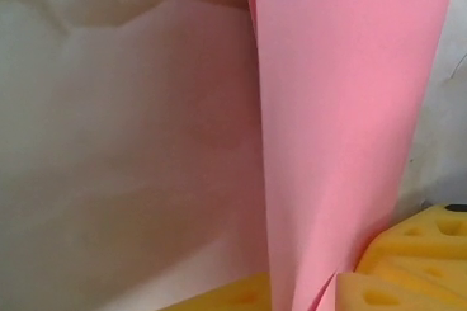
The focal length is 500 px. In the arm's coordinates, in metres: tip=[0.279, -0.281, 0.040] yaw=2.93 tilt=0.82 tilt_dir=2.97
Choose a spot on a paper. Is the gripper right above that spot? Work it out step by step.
Paper: at (343, 59)
Spot straight below the gripper: (231, 238)
Error right in the image ≈ 0.028 m
Error up in the image ≈ 0.036 m
Image right, in the arm's axes = (cos(yaw), sin(yaw)) = (cos(2.93), sin(2.93)) = (-0.978, 0.210)
Image up, in the arm's axes = (-sin(yaw), cos(yaw)) = (-0.210, -0.978)
Move = error right * image right + error up * image up = 0.028 * (-0.978, 0.210) + 0.036 * (-0.210, -0.978) = (-0.035, -0.029) m
Target = tip + move = (0.279, -0.281) + (-0.035, -0.029) = (0.244, -0.310) m
Length of the move = sqrt((-0.035)^2 + (-0.029)^2) = 0.045 m
Lined up (within 0.02 m)? 0.045 >= 0.02, so no
